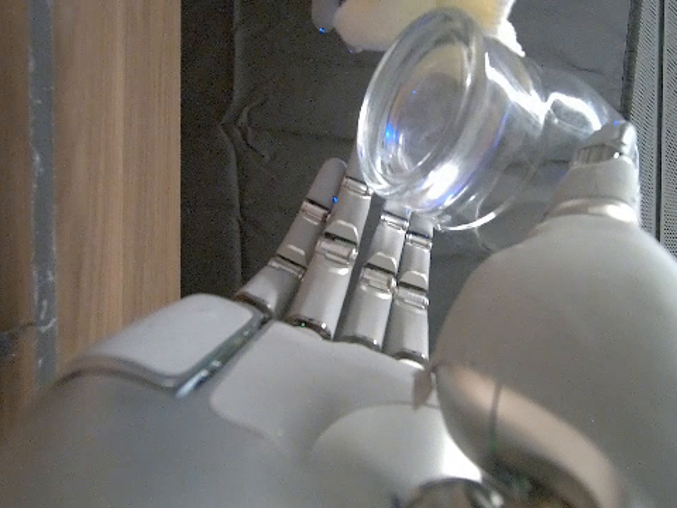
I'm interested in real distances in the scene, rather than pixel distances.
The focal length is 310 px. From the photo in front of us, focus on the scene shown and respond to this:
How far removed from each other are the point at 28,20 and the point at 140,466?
254 mm

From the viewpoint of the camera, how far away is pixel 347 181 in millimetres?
138

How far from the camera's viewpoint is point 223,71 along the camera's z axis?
0.48 metres

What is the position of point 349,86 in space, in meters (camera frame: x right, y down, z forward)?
(0.021, -0.239, 0.497)

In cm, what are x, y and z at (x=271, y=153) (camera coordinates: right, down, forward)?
(-9.3, -13.5, 48.2)

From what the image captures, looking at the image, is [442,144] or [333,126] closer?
[442,144]

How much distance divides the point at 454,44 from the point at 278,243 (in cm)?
40.8

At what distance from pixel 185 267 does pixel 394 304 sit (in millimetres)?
413

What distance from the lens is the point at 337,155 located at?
49.5 cm

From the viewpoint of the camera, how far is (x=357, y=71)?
0.50m

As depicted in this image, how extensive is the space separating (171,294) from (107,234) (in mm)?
159

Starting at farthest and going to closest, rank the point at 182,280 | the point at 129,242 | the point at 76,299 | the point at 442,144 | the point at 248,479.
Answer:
the point at 182,280 > the point at 129,242 > the point at 76,299 > the point at 442,144 > the point at 248,479

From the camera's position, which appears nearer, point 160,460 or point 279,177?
point 160,460

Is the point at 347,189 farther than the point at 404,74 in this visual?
Yes

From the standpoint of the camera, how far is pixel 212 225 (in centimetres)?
47.0

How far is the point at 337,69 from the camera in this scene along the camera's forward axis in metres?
0.49

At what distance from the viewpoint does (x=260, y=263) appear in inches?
18.88

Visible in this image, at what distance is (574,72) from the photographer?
565 mm

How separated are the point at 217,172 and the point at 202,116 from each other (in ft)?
0.24

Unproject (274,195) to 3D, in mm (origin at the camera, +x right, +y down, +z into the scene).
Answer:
(-89, -79, 482)

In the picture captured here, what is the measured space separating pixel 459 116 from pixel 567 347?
7.4 cm

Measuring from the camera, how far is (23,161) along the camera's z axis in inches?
7.77

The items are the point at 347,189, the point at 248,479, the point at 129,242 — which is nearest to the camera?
the point at 248,479
